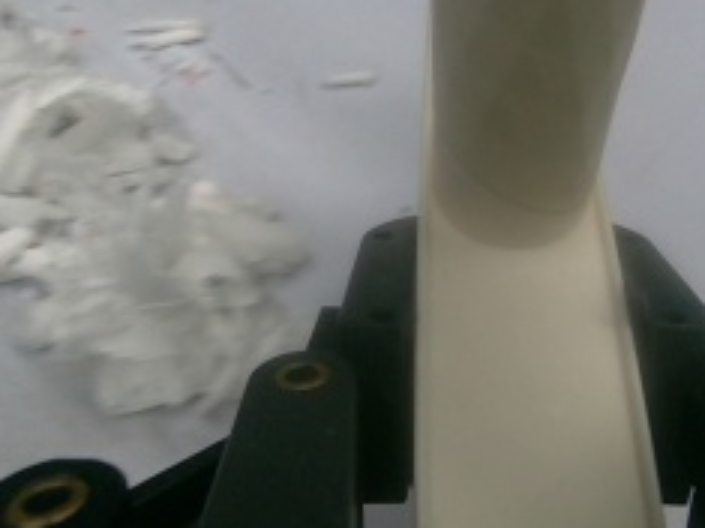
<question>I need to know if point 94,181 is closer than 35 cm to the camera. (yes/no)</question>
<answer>Yes.</answer>
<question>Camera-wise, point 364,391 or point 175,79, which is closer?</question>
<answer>Point 364,391, I think.</answer>
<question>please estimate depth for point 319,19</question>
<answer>25.1 cm.</answer>
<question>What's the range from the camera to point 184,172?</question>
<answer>It's 20.6 cm away.</answer>
